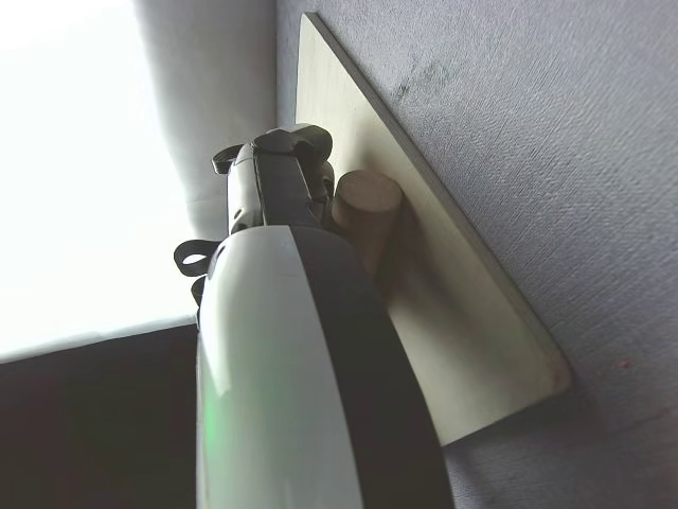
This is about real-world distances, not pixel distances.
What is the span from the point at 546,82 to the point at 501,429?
11.0 centimetres

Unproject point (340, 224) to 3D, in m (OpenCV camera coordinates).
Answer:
(-0.004, -0.022, 0.127)

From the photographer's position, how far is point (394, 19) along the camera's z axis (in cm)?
12.5

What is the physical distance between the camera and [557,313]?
0.291 ft

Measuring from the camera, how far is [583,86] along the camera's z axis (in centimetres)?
7.0

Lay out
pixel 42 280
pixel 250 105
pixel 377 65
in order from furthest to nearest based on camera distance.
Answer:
pixel 42 280 → pixel 250 105 → pixel 377 65

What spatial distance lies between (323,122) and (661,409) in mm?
196

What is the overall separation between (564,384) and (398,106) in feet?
0.38

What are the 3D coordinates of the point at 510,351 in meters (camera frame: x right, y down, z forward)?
(0.048, 0.021, 0.101)

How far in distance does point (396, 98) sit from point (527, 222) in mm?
79

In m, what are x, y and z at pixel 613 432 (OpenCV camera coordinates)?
(0.065, 0.037, 0.080)

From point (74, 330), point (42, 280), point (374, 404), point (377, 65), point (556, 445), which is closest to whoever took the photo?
point (374, 404)

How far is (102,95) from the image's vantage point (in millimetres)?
269

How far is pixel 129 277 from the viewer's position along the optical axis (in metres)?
0.42

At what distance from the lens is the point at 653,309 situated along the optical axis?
0.07 metres

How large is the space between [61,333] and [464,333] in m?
0.57

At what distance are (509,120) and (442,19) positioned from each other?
0.144 ft

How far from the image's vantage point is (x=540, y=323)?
94 millimetres

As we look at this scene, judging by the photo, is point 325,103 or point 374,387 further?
point 325,103

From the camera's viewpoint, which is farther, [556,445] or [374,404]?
[556,445]

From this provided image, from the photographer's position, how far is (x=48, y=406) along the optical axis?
476 millimetres

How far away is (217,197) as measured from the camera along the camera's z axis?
374 millimetres

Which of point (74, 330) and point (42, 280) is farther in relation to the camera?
point (74, 330)
